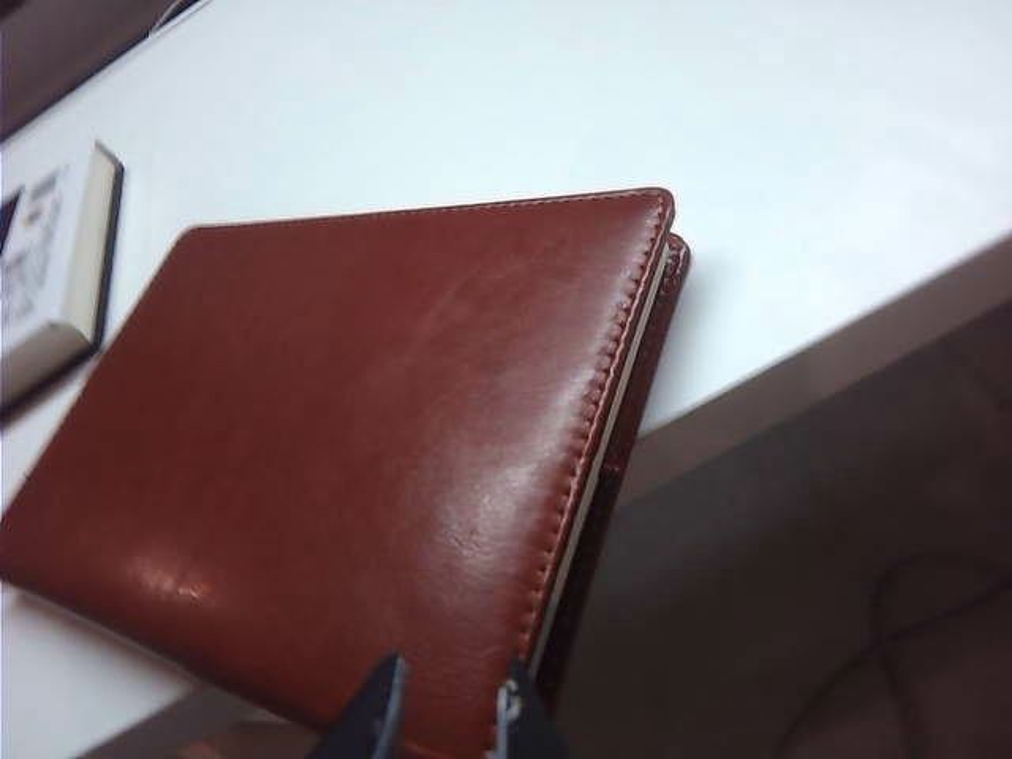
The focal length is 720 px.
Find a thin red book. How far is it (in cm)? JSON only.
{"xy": [366, 459], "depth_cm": 18.5}
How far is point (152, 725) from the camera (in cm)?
20.6
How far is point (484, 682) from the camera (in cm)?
13.9
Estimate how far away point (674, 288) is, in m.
0.195
